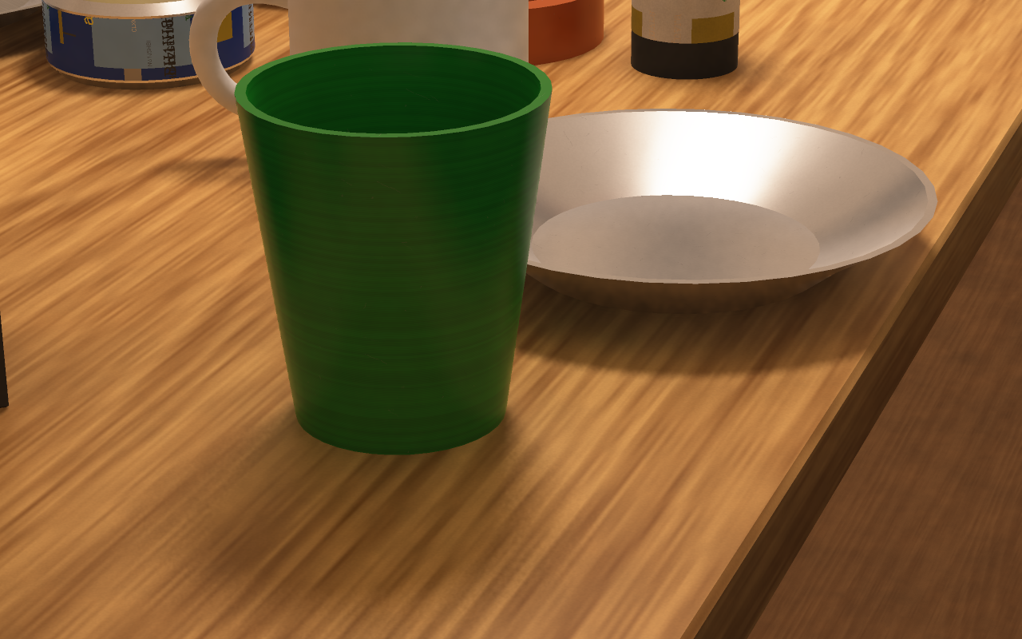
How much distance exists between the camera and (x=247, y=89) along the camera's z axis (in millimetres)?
647

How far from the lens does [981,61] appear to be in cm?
99.4

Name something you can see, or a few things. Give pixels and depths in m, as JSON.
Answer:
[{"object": "plate", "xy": [712, 208], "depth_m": 0.822}]

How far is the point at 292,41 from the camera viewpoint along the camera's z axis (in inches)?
33.53

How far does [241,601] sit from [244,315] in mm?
179

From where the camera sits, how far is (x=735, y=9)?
97.3 cm

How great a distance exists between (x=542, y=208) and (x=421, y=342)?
0.19m

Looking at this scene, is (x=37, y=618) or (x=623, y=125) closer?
(x=37, y=618)

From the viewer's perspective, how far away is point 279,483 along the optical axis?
25.22 inches

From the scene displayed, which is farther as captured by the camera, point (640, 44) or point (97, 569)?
point (640, 44)

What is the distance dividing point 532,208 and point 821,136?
215 mm

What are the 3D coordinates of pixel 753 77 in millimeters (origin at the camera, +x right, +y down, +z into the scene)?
(98, -98, 975)

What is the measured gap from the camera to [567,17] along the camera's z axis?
3.254 feet

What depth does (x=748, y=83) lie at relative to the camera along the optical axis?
0.97 m

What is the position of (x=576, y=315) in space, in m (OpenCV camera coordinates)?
(0.020, -0.001, 0.746)

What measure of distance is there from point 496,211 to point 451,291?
0.02m

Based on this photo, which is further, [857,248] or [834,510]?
[834,510]

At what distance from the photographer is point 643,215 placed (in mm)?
816
